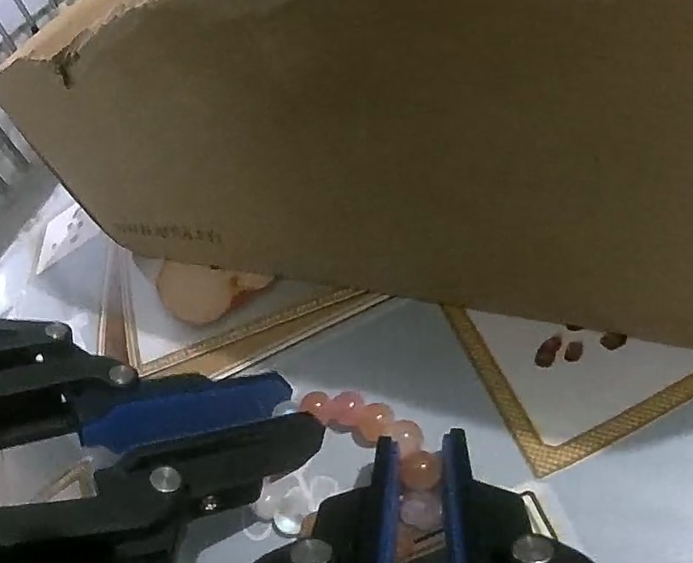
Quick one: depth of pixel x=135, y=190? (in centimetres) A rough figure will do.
18
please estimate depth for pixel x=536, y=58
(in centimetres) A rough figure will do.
7
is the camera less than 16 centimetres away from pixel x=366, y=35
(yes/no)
yes
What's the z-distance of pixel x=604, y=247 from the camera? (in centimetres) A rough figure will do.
10
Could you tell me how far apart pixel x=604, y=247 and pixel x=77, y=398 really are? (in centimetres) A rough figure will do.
13
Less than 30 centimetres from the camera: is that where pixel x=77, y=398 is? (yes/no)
yes
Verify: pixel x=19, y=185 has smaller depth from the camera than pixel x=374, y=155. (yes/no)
no
